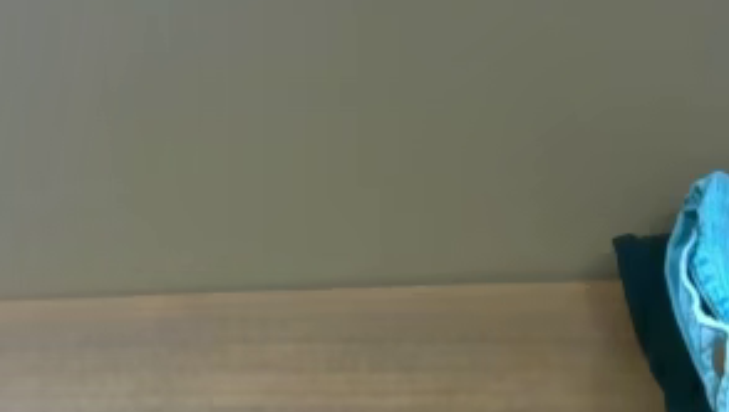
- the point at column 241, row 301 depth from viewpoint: 0.675 m
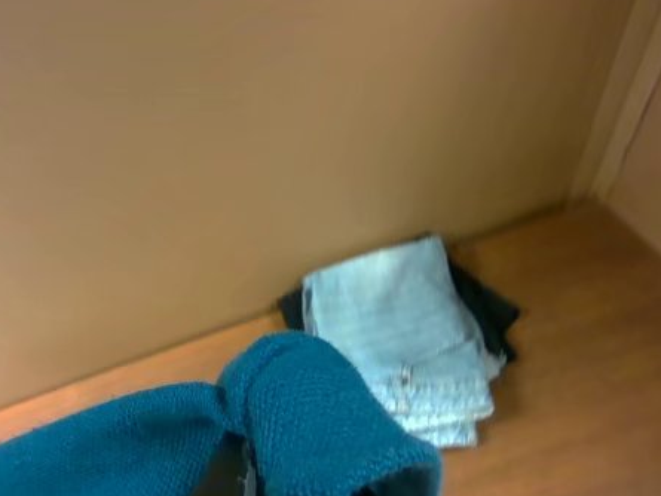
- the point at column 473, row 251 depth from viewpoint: 0.809 m
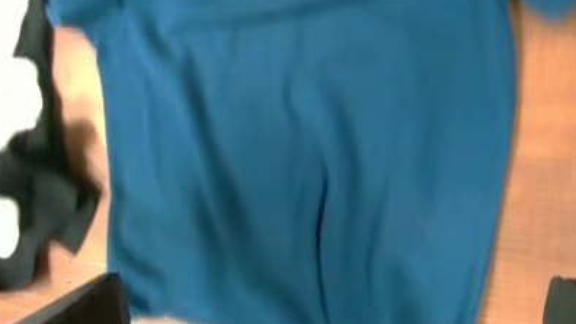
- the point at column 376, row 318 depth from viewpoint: 0.451 m
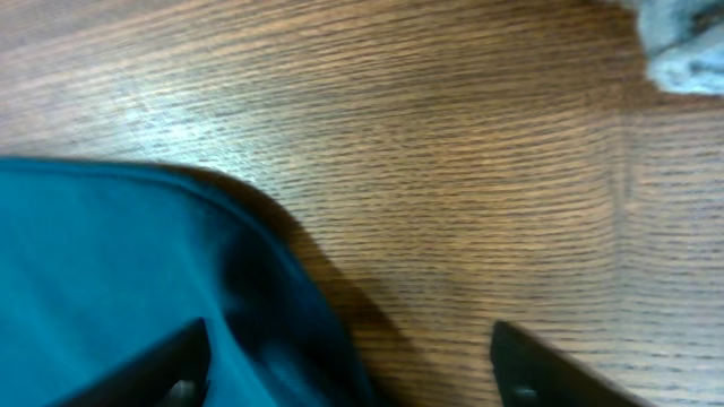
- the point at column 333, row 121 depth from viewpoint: 0.112 m
